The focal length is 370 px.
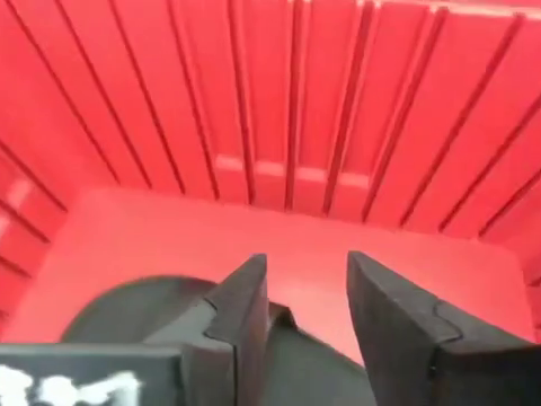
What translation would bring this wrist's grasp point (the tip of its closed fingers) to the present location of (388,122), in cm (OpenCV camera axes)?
(5.8, -6.6, 10.2)

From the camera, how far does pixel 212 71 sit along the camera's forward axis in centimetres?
20.6

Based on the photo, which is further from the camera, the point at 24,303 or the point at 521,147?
the point at 24,303

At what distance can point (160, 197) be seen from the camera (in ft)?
1.067

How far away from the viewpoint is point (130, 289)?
0.267 metres

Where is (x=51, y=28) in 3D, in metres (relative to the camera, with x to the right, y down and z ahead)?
(-0.123, -0.098, 0.203)

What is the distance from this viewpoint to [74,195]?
320 mm

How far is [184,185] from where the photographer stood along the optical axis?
0.309 meters

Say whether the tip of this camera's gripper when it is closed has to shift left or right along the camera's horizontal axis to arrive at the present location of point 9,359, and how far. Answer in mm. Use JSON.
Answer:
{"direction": "left", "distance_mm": 36}

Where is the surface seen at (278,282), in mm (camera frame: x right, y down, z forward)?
(6, 61, 281)

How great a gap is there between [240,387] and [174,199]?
0.900 ft

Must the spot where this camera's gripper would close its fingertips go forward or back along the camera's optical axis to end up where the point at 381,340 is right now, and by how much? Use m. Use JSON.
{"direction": "back", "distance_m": 0.031}

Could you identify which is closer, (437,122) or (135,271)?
(437,122)

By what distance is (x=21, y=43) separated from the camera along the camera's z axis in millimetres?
214

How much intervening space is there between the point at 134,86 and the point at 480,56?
191mm

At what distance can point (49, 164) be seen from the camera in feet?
0.928

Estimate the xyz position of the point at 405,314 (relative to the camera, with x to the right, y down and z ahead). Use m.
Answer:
(0.025, 0.021, 0.067)

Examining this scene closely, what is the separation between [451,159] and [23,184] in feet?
0.980

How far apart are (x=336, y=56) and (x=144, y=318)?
20.8cm

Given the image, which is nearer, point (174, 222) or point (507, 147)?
point (507, 147)

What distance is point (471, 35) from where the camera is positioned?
16.0 centimetres

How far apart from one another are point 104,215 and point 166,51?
0.173 meters

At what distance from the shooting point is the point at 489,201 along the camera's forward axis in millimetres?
246

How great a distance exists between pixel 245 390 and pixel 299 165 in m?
0.204

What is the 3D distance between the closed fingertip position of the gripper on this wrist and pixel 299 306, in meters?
0.171
